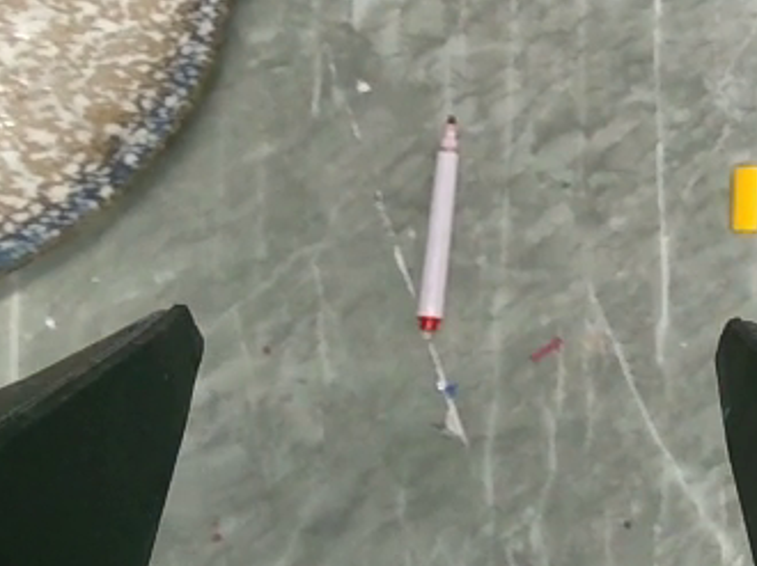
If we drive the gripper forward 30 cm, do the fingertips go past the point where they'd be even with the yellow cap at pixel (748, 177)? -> Yes
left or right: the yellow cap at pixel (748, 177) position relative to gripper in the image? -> Right
